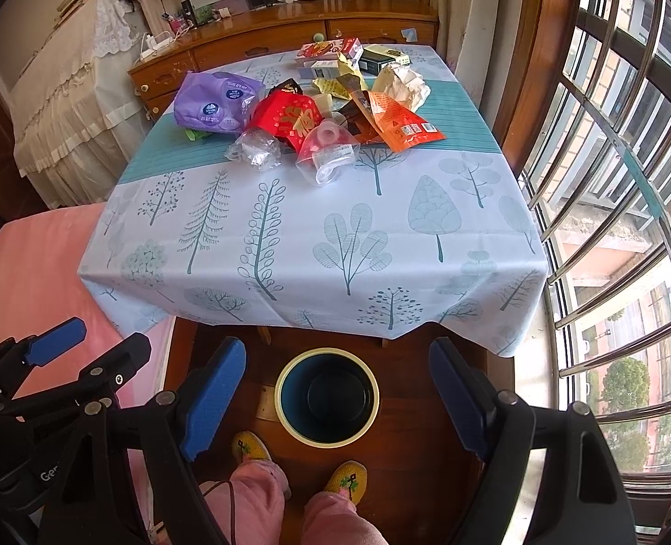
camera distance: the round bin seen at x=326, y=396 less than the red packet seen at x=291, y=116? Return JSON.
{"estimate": false}

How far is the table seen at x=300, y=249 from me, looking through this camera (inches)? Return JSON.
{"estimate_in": 11.3}

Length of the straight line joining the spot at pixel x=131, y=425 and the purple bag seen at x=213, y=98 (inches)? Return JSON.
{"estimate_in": 16.9}

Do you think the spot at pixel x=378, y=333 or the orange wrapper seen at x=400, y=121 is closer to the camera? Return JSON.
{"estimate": "orange wrapper seen at x=400, y=121"}

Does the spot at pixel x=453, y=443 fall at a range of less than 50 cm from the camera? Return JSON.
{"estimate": false}

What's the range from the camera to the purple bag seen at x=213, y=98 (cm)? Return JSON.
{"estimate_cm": 33.5}

